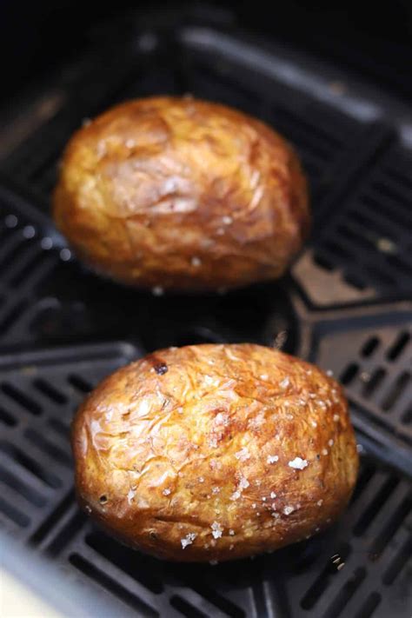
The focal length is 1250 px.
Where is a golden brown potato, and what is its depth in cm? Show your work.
Position in the image: (215, 453)
Edge pixels: (75, 458), (354, 445)
Span in the image = √((354 − 75)² + (458 − 445)²) = 279 px
Real span ≈ 10.0 cm
Depth = focal length × real span / span in the image = 1250 × 10.0 / 279 = 44.8 cm
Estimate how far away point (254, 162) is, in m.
0.517
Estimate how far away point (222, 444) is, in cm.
44.2
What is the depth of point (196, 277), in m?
0.525
